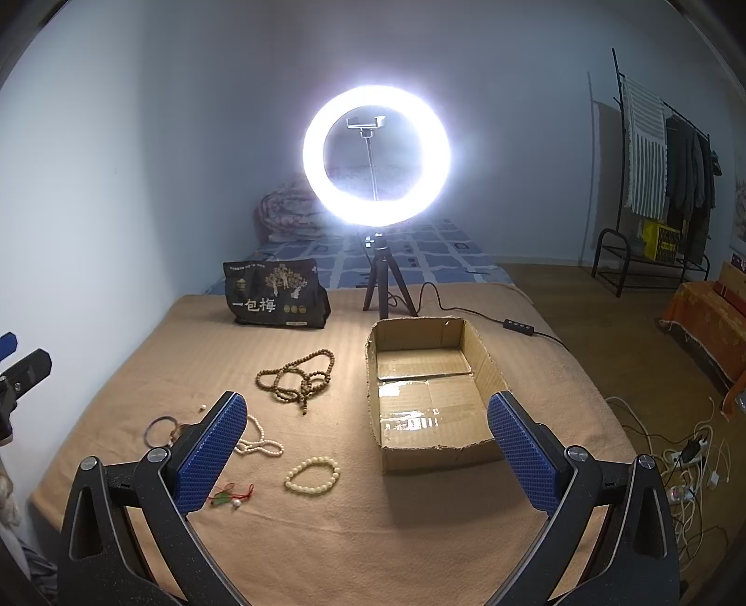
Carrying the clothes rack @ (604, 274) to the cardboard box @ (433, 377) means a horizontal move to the left in the frame.
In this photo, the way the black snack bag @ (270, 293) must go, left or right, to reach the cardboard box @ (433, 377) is right.
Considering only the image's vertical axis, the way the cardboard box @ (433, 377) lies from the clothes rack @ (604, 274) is down.
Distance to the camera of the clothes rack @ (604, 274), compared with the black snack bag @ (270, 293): farther.
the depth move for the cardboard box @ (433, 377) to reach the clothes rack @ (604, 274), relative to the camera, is farther
